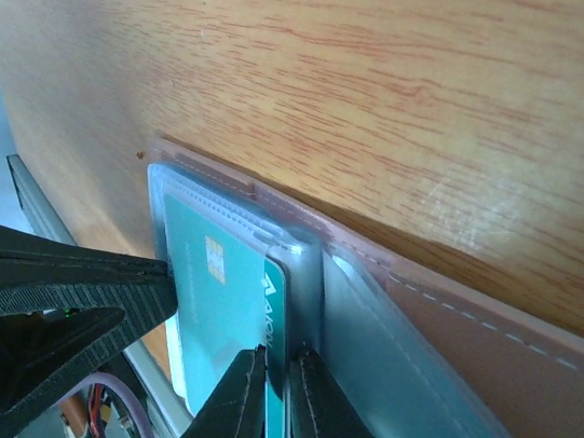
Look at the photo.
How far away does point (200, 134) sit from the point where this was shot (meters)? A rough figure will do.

Somewhere near 0.11 m.

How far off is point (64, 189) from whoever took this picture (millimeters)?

Roughly 299 mm from the viewpoint.

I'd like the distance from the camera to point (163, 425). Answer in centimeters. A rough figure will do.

Estimated at 25 cm.

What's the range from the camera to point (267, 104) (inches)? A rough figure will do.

The camera is 3 in from point (267, 104).

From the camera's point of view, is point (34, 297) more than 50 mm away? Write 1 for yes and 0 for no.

1

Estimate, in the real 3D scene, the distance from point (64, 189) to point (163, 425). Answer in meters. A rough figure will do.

Straight line: 0.18 m.

